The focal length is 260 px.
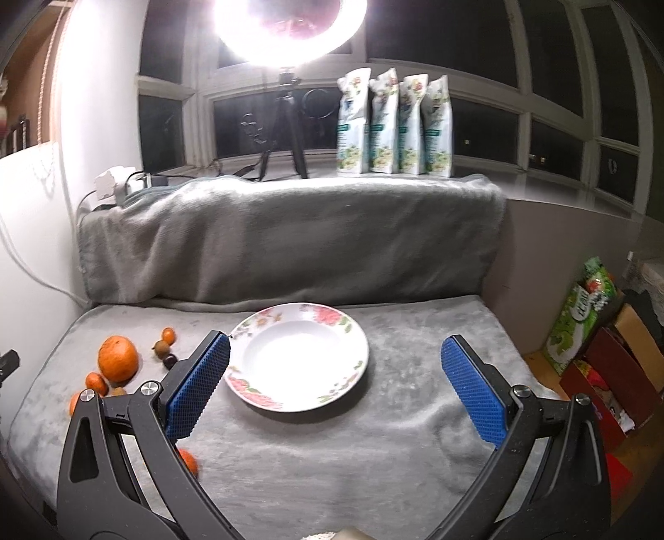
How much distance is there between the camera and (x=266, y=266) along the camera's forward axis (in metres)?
0.376

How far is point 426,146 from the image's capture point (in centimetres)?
48.8

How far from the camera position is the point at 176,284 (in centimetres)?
39.5

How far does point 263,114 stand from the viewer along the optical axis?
969 millimetres

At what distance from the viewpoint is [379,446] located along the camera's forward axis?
19.9 cm

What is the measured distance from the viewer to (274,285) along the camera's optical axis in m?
0.400

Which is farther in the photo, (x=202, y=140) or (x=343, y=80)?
(x=202, y=140)

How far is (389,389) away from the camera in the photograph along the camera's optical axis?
0.865 feet

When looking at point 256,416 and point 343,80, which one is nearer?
point 256,416

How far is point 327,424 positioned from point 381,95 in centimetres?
58.0

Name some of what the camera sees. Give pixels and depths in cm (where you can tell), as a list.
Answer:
- grey blanket (332,448): 20.0 cm
- small orange fruit (187,461)

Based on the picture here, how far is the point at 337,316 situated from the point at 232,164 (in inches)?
38.40

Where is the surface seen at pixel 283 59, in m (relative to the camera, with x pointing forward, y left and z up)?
(0.334, 0.088, 0.353)

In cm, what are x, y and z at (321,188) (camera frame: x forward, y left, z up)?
(34.2, 1.8, 10.1)

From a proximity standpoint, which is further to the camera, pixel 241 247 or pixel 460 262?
pixel 460 262

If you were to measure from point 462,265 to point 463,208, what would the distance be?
9.6 centimetres

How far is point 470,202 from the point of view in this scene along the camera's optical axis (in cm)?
34.3

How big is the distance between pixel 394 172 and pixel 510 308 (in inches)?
15.50
